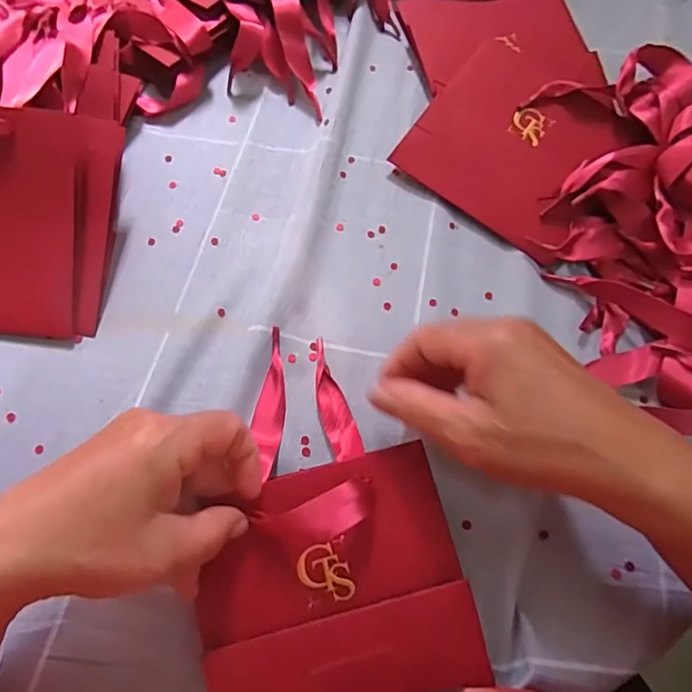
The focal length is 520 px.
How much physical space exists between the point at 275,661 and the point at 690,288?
0.33 m

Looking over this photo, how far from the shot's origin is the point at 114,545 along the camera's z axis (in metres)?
0.20

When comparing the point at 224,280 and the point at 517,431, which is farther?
the point at 224,280

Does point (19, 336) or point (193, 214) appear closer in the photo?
point (19, 336)

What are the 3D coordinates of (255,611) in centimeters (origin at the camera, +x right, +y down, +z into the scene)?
(-4.6, 13.1, 26.7)

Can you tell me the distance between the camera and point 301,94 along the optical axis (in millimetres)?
410

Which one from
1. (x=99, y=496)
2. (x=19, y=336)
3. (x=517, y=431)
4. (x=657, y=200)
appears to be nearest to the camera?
(x=99, y=496)

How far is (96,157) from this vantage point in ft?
1.00

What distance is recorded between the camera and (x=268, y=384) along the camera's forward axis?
0.33 meters

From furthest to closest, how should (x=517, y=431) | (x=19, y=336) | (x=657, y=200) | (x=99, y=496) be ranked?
(x=657, y=200) > (x=19, y=336) > (x=517, y=431) > (x=99, y=496)

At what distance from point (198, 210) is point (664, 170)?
0.32 m

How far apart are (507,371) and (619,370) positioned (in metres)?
0.14

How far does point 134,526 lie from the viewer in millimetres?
208

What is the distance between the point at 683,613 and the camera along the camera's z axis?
0.31 meters

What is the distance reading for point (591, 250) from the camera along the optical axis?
362 millimetres

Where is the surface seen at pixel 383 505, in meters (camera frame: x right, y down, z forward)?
(0.019, 0.083, 0.285)

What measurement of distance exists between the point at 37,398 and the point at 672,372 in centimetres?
39.1

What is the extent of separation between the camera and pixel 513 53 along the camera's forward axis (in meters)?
0.43

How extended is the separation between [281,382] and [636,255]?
0.25 meters

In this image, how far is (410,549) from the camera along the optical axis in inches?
11.21

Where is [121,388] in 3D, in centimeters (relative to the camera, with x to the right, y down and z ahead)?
(-14.0, 2.6, 31.7)

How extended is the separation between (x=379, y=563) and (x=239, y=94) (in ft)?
1.17

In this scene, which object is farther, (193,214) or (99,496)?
(193,214)
